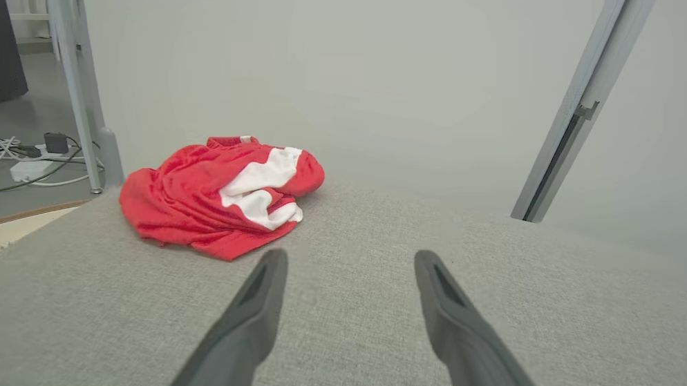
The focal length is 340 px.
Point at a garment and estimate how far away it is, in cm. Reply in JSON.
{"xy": [211, 202], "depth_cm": 28.0}
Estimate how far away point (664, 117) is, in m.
0.599
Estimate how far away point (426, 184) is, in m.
0.743
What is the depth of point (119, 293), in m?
0.232
